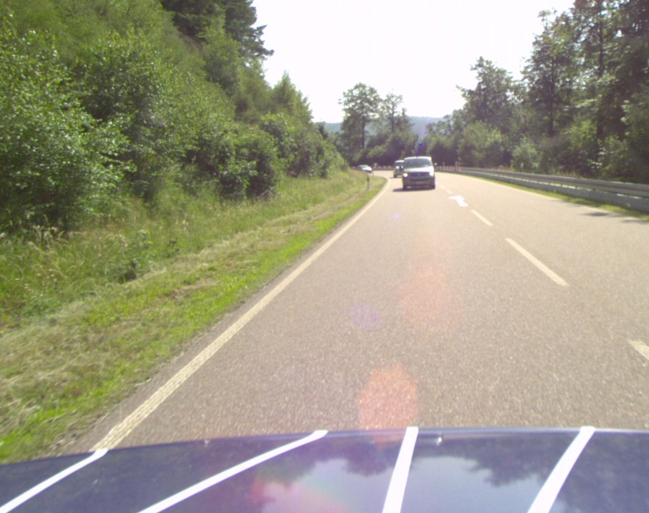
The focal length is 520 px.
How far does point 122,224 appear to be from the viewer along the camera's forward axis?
448 inches

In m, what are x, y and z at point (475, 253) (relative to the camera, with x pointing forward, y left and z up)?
(9.25, -2.80, 0.05)

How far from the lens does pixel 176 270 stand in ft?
31.8

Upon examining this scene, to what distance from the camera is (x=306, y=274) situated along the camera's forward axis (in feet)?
27.9

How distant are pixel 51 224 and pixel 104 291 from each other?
2.70 metres

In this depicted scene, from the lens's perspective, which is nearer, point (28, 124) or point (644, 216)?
point (28, 124)

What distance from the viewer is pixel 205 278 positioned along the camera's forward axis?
8678mm

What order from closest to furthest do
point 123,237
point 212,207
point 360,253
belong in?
point 360,253 → point 123,237 → point 212,207

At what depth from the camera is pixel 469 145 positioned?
6129cm

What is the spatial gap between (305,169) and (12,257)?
74.4ft

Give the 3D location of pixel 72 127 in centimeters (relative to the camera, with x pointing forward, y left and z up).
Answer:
(971, 428, 232)

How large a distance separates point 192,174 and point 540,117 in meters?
56.6

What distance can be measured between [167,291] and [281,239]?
4697 millimetres

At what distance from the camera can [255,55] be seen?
60064mm

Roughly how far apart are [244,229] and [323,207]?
7488mm

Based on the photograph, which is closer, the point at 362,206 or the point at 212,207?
the point at 212,207

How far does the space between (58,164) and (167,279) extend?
3.02 metres

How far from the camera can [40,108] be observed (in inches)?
357

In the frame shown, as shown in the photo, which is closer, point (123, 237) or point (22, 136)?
point (22, 136)

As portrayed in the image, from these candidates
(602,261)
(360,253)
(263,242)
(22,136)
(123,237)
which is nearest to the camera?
(602,261)

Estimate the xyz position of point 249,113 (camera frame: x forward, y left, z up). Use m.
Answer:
(30.67, 4.14, 8.42)

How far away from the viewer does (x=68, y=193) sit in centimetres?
959

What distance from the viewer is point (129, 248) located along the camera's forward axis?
938cm
